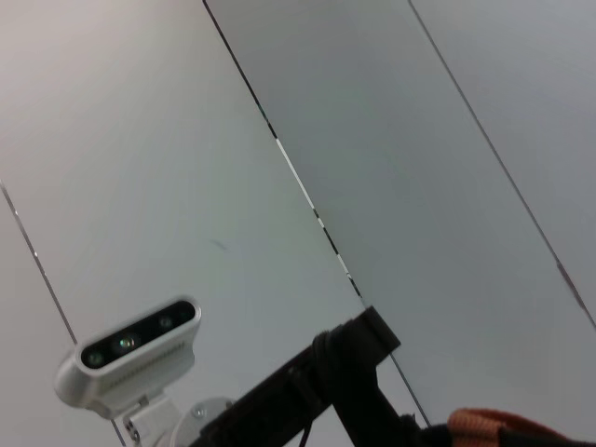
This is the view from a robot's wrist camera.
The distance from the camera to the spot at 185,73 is 95.4 centimeters.
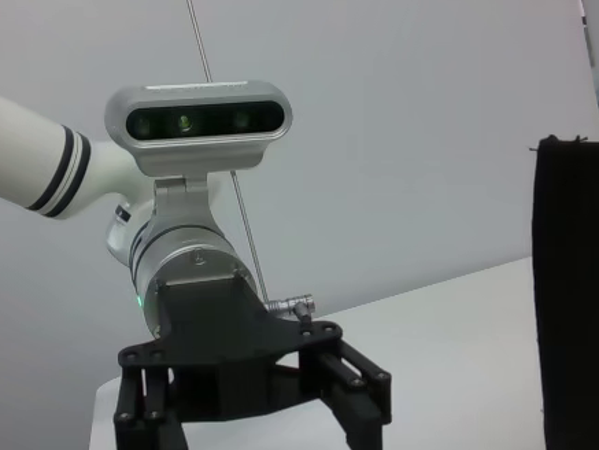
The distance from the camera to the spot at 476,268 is 96.7 centimeters.
